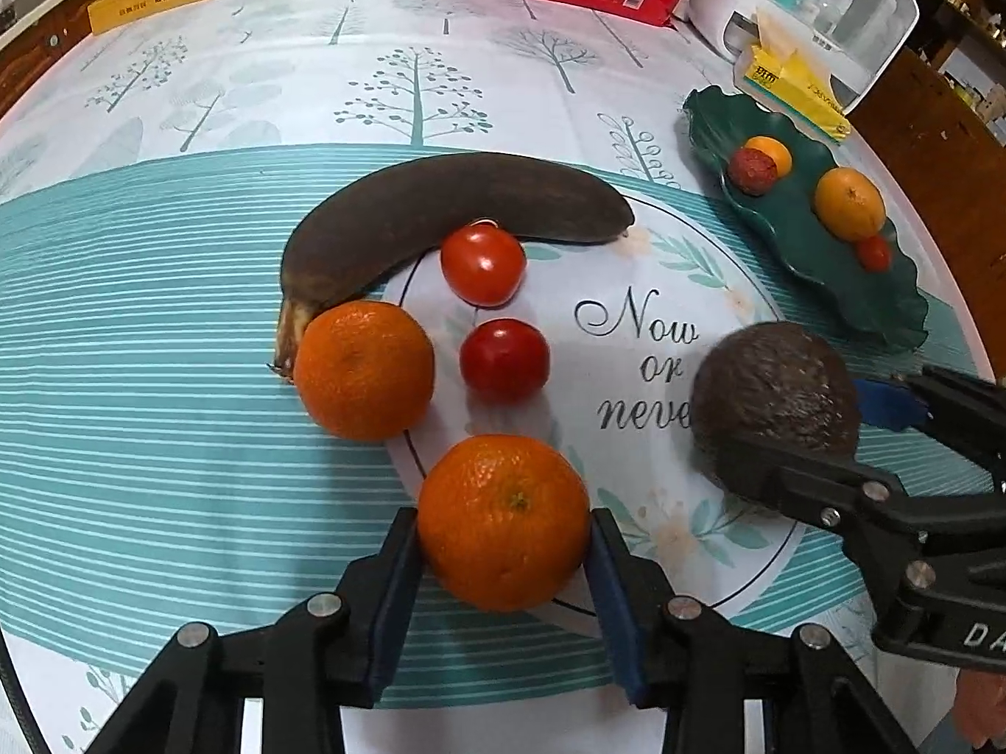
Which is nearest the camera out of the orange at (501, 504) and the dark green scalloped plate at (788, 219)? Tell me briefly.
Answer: It looks like the orange is nearer.
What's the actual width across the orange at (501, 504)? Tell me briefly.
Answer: It measures about 41 mm.
